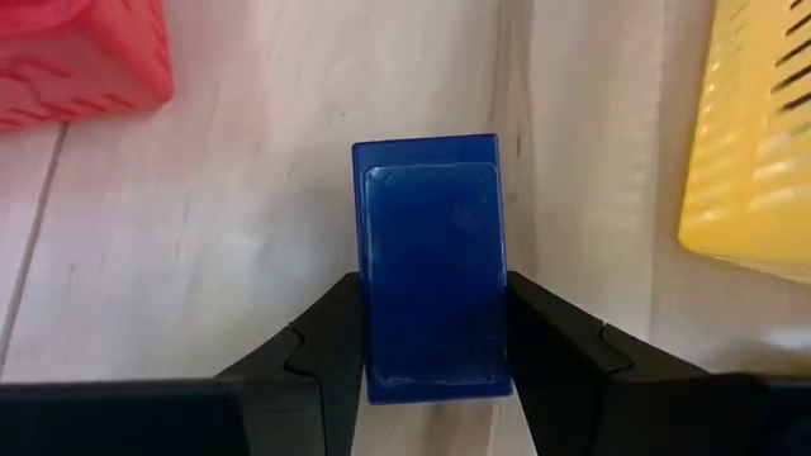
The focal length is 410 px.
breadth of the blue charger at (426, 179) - 1.3 in
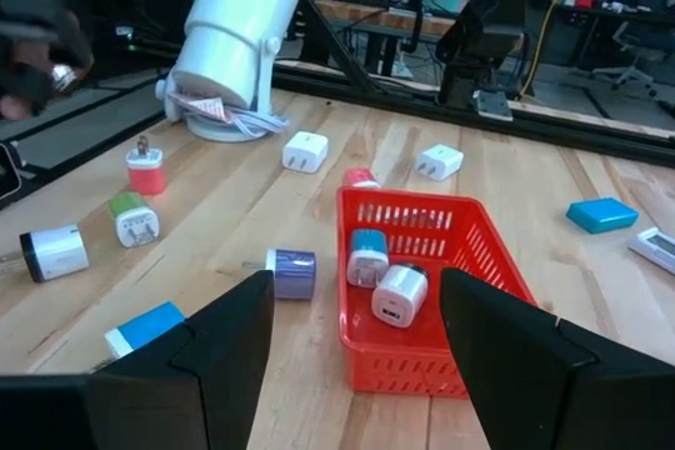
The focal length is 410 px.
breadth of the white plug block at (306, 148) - 1.8 in
